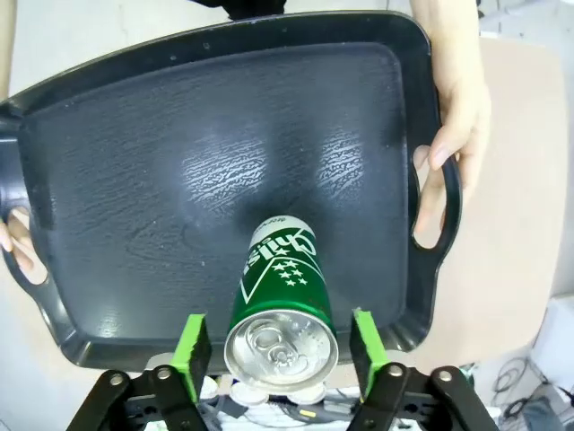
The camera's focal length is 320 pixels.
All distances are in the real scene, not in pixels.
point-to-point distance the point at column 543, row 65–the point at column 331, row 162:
45.5 cm
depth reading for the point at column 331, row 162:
28.0 cm
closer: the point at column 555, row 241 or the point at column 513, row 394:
the point at column 555, row 241
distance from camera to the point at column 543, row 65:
37.8 cm
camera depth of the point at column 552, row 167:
43.0 cm
